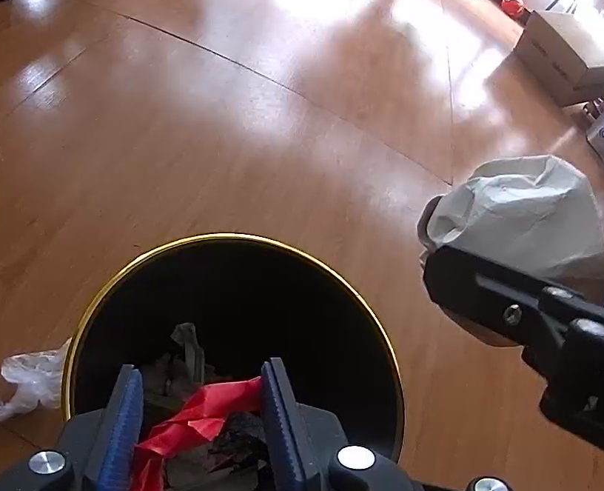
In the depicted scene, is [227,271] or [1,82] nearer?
[227,271]

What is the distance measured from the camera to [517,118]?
1449mm

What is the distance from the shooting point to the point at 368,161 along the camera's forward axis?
2.940 ft

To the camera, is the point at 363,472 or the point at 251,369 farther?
the point at 251,369

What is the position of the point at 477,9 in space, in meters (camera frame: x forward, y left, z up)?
(2.156, -1.043, 1.276)

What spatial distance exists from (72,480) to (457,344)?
761 mm

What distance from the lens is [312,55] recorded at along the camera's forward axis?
1051 millimetres

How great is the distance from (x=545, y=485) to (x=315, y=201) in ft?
2.260

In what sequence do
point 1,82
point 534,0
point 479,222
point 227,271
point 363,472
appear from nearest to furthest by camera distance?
point 363,472 → point 479,222 → point 227,271 → point 1,82 → point 534,0

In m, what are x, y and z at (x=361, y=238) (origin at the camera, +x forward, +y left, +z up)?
(0.772, -0.102, 0.013)

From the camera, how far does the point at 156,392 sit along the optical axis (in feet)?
1.411

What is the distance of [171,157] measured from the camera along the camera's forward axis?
0.693 meters

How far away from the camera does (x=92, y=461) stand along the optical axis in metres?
0.069

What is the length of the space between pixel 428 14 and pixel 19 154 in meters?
1.670

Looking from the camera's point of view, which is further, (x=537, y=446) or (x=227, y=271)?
(x=537, y=446)

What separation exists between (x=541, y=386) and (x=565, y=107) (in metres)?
1.644

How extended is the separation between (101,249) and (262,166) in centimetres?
31.6

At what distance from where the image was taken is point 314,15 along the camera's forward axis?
1199mm

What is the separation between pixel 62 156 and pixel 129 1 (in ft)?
1.732

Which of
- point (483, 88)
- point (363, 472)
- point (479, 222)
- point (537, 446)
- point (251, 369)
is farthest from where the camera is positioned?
point (483, 88)

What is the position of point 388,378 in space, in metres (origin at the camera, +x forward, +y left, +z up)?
(0.343, -0.071, -0.102)

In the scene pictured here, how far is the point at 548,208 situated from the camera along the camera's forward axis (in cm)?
12.5

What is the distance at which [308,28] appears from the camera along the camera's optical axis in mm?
1130
